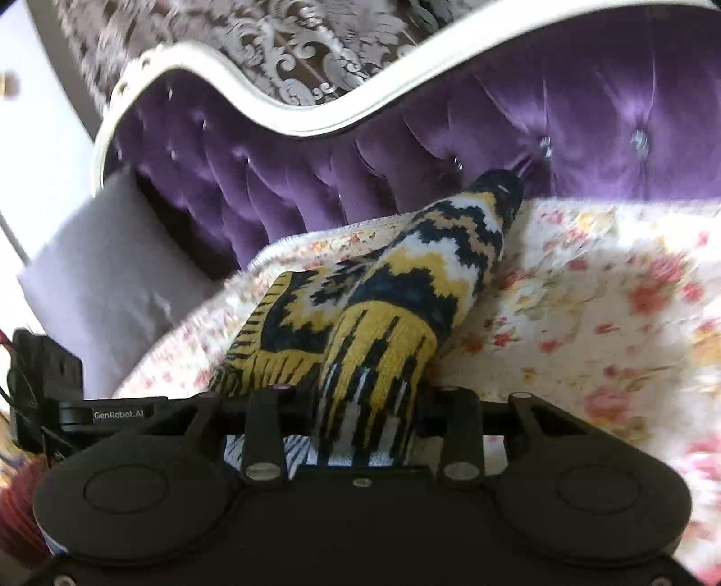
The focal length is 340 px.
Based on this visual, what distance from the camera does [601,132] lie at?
0.637 ft

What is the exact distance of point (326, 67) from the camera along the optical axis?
0.395 metres

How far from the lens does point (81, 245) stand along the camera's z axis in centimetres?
45.6

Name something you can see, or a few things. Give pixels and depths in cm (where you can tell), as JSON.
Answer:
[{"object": "sweater", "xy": [405, 288]}, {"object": "grey pillow", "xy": [99, 270], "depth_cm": 46.9}, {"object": "purple tufted headboard", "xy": [495, 112], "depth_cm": 24.9}]

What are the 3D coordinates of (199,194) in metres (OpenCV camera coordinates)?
(-0.326, -0.201, 0.588)

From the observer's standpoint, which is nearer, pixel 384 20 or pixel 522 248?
pixel 522 248

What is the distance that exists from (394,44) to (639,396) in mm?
398

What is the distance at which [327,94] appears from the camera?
1.376 ft

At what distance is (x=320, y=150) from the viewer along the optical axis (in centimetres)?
43.7

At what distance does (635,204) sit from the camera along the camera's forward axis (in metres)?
0.190

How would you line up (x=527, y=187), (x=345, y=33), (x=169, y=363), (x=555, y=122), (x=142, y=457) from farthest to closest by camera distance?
(x=169, y=363)
(x=345, y=33)
(x=527, y=187)
(x=555, y=122)
(x=142, y=457)

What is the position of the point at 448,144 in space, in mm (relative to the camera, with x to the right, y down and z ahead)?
(84, -150, 301)

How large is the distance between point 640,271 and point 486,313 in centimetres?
11.0

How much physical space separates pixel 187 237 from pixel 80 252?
233 millimetres

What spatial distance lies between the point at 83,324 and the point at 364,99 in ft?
1.954

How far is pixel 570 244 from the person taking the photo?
20.9 cm

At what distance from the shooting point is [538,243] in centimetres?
22.8

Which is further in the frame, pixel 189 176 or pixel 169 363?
pixel 189 176
